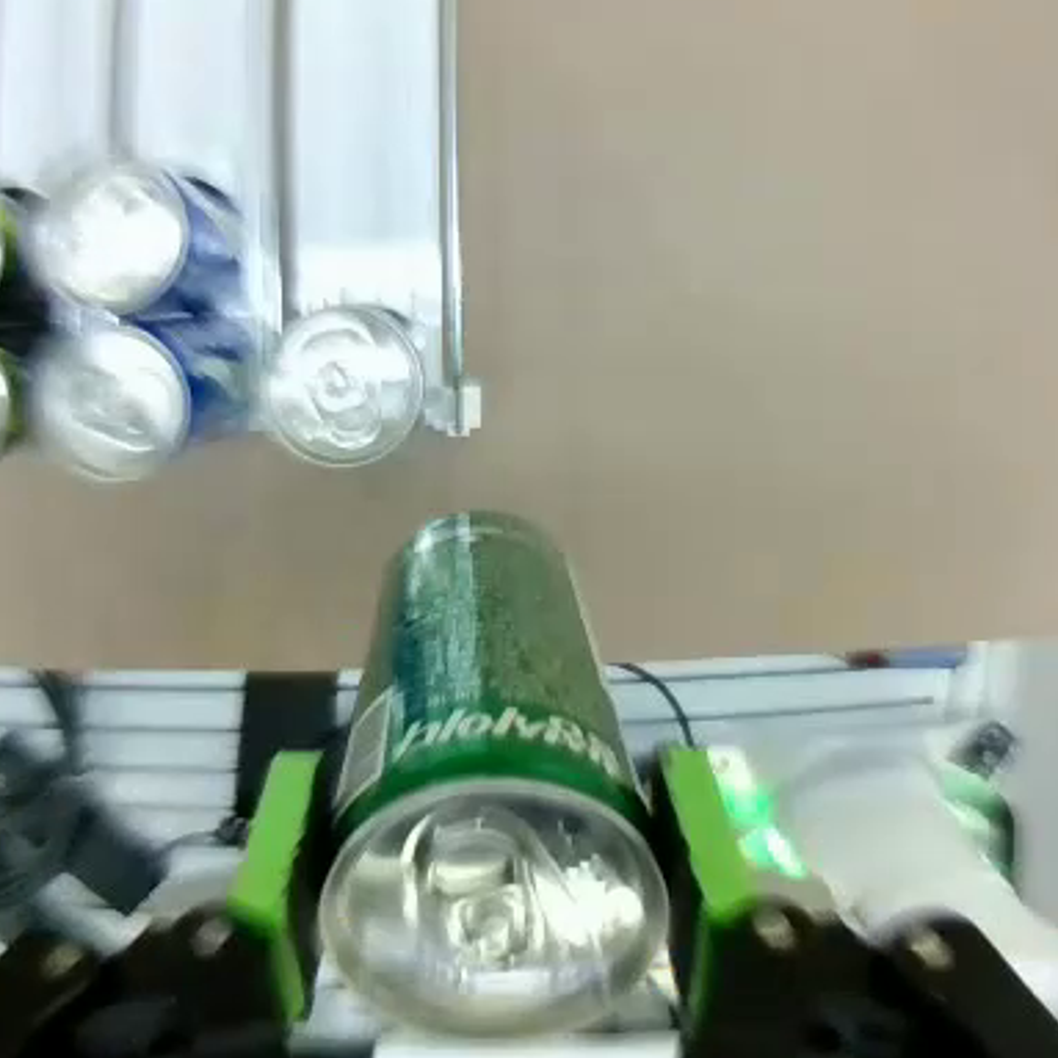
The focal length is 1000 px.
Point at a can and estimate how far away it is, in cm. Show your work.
Location: (343, 382)
Endpoints: (263, 386), (424, 386)
Span in pixels = 424 - 263 = 161 px
True span ~ 5.1 cm
Distance = focal length * true span / span in pixels = 1000 * 5.1 / 161 = 31.7 cm
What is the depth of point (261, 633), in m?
0.474
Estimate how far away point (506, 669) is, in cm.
15.6
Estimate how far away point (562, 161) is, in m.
0.439
